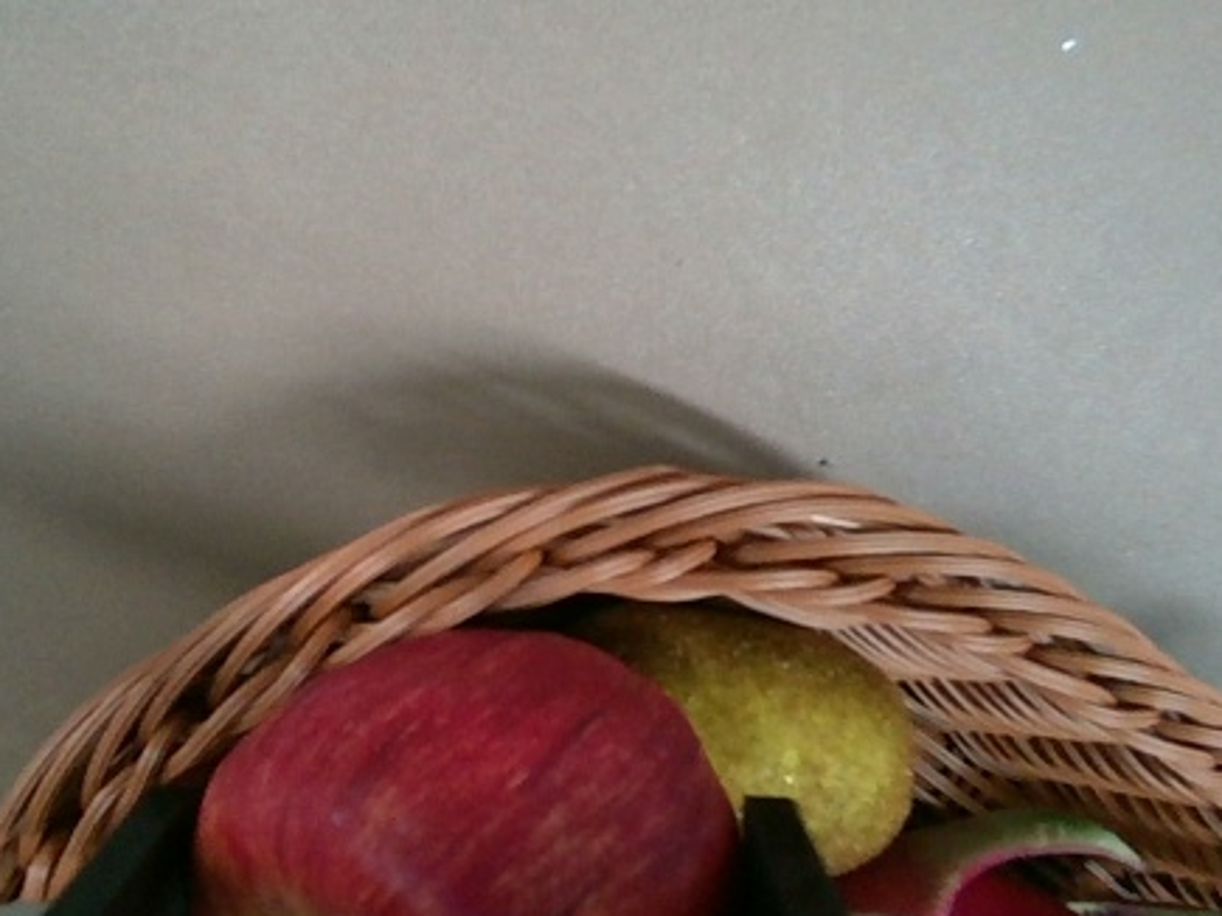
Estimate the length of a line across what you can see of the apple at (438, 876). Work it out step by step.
Real span: about 6.7 cm
Edge pixels: (198, 876), (734, 876)
Span in pixels = 734 - 198 = 536 px
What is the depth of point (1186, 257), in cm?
22.3
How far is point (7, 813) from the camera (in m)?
0.16
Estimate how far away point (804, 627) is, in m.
0.18
